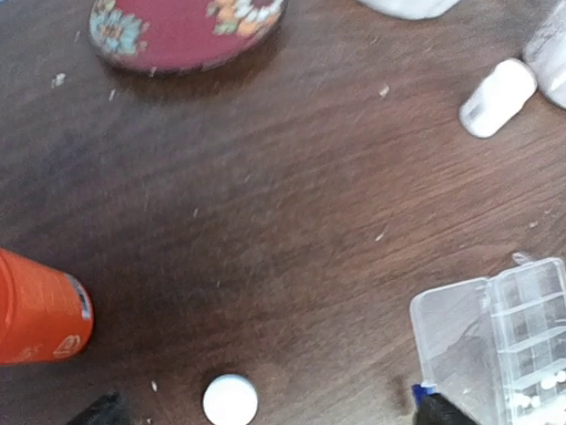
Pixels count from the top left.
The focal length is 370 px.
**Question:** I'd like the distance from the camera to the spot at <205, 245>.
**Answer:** 8.5 inches, roughly.

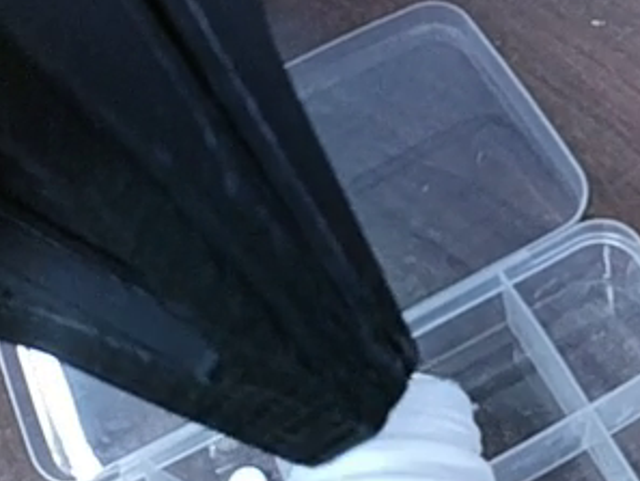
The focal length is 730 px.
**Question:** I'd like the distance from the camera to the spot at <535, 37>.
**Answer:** 7.4 inches, roughly.

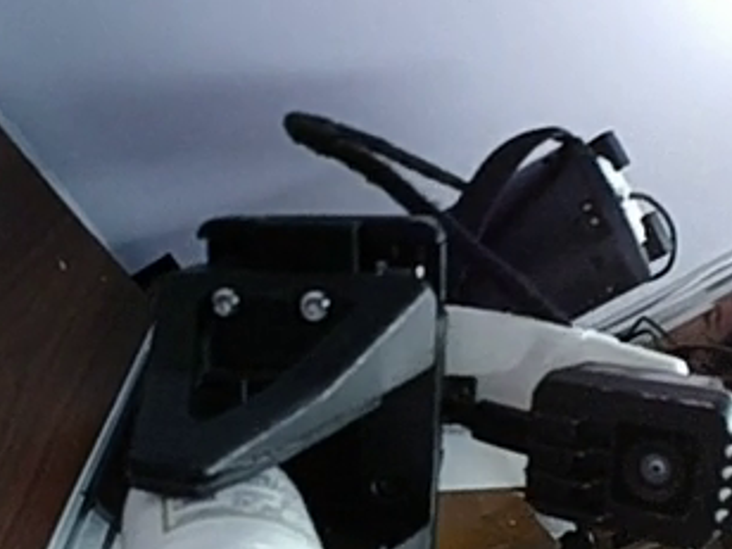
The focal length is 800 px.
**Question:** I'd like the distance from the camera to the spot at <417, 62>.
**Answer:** 27.4 inches, roughly.

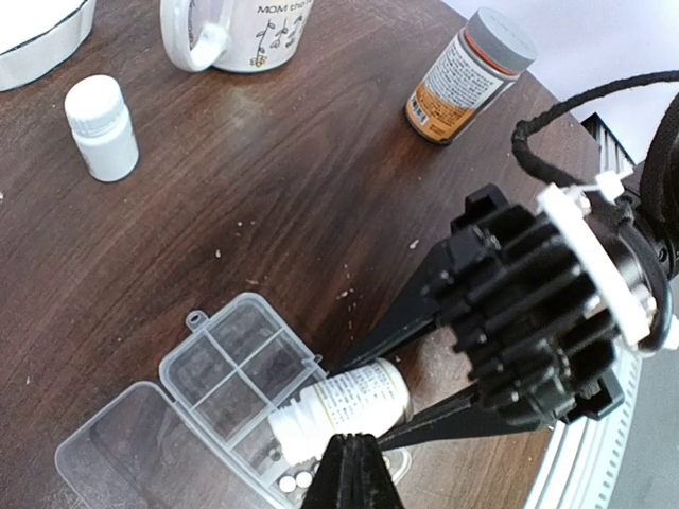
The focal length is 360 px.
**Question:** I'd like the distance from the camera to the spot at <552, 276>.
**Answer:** 2.0 inches, roughly.

